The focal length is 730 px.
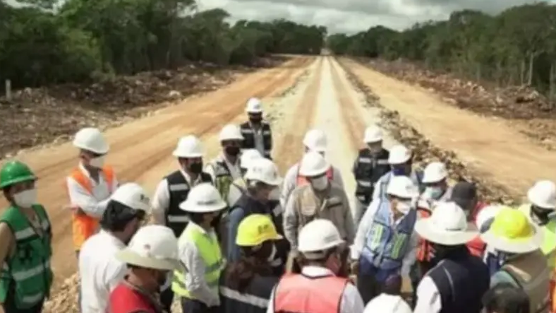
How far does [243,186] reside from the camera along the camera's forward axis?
6.89 m

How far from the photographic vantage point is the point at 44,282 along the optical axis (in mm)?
5591

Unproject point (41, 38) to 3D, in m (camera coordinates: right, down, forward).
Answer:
(-9.65, -4.80, 30.75)

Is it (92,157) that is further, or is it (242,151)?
(242,151)

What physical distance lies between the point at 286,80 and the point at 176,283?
46690 mm

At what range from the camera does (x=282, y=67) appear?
74597 millimetres

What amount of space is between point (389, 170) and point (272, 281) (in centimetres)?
394

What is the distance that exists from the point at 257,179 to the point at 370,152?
288cm

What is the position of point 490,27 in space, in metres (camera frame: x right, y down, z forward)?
(19.18, -11.68, 65.86)

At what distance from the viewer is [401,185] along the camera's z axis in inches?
229

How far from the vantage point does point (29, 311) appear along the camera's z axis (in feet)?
18.2

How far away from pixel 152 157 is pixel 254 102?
28.5ft

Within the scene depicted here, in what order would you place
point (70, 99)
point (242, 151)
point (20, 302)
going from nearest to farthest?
1. point (20, 302)
2. point (242, 151)
3. point (70, 99)

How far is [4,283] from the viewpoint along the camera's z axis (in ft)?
17.6

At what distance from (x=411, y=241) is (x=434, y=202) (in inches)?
26.3

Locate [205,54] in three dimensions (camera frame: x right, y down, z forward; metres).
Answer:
(-6.46, -9.11, 66.71)

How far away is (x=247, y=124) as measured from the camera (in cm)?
972

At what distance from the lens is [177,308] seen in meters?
7.81

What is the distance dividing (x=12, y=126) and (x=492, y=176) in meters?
13.1

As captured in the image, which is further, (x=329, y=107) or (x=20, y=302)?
(x=329, y=107)

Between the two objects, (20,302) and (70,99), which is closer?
(20,302)

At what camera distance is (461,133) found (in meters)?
25.3

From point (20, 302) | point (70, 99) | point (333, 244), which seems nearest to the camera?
point (333, 244)
